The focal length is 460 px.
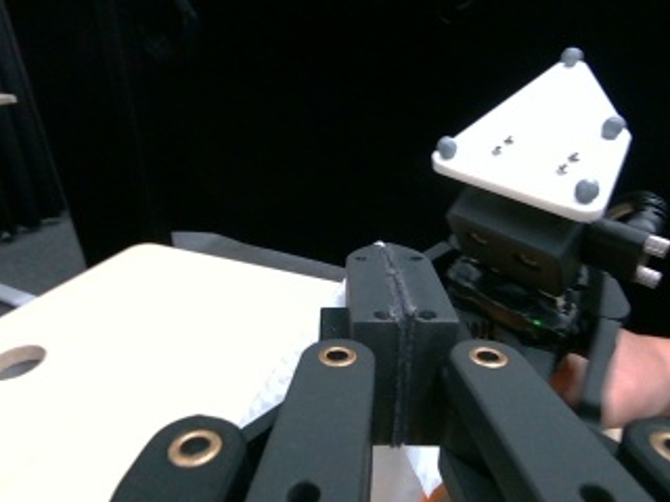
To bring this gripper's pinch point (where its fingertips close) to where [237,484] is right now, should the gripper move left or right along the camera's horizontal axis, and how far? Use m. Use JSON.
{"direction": "left", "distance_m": 0.023}

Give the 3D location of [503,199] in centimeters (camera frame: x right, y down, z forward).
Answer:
(6.0, -1.8, 16.1)

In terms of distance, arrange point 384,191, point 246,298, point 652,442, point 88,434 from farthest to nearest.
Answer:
point 384,191
point 246,298
point 88,434
point 652,442

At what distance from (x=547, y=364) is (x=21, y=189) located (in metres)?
2.545

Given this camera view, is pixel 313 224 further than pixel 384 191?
Yes

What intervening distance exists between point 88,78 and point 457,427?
4.842ft

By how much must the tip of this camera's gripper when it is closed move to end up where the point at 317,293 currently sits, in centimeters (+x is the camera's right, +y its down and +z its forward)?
(-3.2, 4.2, 41.2)

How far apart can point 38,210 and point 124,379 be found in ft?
7.601

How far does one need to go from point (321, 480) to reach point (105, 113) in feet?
4.871

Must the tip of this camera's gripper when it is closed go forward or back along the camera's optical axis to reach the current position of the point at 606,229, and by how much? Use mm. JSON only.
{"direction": "forward", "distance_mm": 37}

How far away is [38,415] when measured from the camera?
0.368 m

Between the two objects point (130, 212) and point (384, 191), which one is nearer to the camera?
point (384, 191)

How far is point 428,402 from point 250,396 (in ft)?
1.076

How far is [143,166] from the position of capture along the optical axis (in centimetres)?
136.5

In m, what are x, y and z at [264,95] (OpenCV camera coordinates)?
(-0.133, -0.297, 0.867)

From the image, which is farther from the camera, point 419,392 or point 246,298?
point 246,298

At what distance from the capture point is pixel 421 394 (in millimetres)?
82

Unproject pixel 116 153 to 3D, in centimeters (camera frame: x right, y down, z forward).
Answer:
(-65.2, -29.0, 136.3)

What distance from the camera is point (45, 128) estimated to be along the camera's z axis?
1.339 metres

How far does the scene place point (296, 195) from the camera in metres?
0.921

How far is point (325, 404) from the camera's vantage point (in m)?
0.060

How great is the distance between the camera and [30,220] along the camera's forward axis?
2243 millimetres

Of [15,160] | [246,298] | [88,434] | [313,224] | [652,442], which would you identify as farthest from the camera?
[15,160]

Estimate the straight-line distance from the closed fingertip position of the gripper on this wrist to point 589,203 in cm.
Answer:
7.5

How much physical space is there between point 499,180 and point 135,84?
53.24 inches

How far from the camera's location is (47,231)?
2297 millimetres

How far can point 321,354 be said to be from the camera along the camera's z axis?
7.2cm
